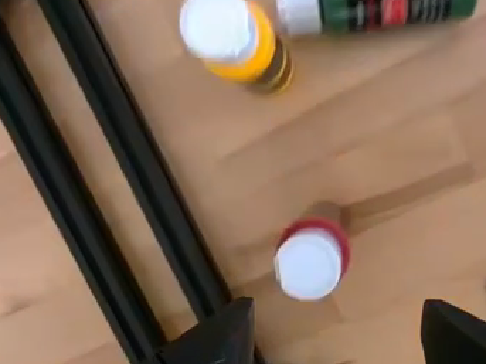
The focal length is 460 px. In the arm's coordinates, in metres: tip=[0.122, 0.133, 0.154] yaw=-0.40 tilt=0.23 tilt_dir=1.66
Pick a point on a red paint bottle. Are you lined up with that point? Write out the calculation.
Red paint bottle: pixel (312, 259)
Where the gripper would land: (341, 260)
Error right in the image ≈ -0.012 m
Error up in the image ≈ 0.000 m
Image right, in the arm's axes = (cos(yaw), sin(yaw)) = (cos(-0.40), sin(-0.40)) = (0.921, -0.389)
Image up, in the arm's axes = (-sin(yaw), cos(yaw)) = (0.389, 0.921)
Move = error right × image right + error up × image up = -0.012 × (0.921, -0.389) + 0.000 × (0.389, 0.921) = (-0.011, 0.005) m
Goal = tip + move = (0.122, 0.133) + (-0.011, 0.005) = (0.111, 0.138) m
Distance to move = √((-0.011)² + 0.005²) = 0.012 m
Lined up (within 0.02 m)? 0.012 < 0.02, so yes
